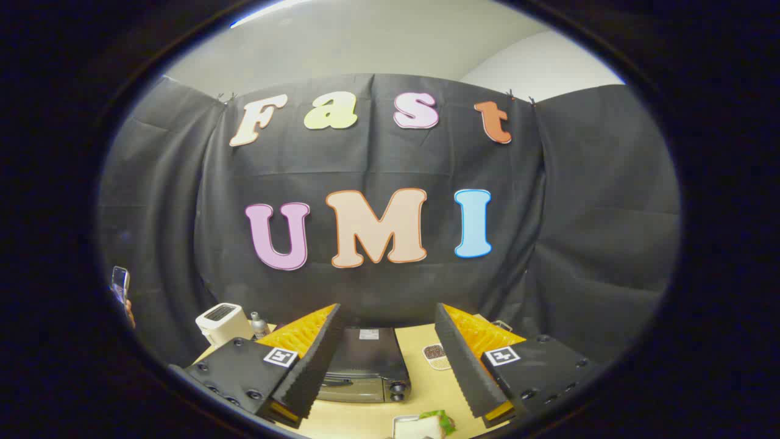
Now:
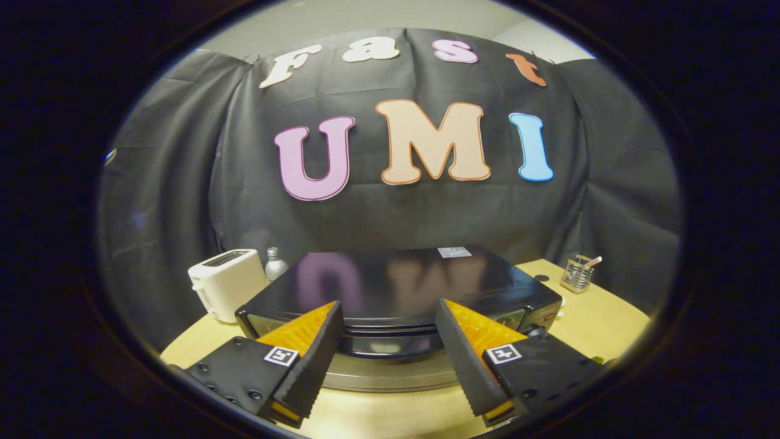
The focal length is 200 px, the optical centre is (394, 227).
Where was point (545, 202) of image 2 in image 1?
[480, 273]
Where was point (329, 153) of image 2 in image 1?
[290, 234]
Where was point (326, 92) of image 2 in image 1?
[286, 169]
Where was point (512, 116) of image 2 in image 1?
[458, 193]
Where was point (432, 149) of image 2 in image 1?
[373, 239]
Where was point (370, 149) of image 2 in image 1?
[323, 235]
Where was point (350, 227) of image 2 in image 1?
[310, 293]
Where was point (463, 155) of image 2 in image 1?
[401, 242]
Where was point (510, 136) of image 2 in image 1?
[452, 217]
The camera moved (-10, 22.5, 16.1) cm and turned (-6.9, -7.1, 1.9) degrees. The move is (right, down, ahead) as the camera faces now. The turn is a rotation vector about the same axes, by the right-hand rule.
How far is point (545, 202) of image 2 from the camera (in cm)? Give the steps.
Same point in image 1: (480, 273)
Lens distortion: too large to triangulate
Depth ~ 60.6 cm
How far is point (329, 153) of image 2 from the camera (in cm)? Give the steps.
Same point in image 1: (290, 234)
Lens distortion: too large to triangulate
Depth ~ 56.9 cm
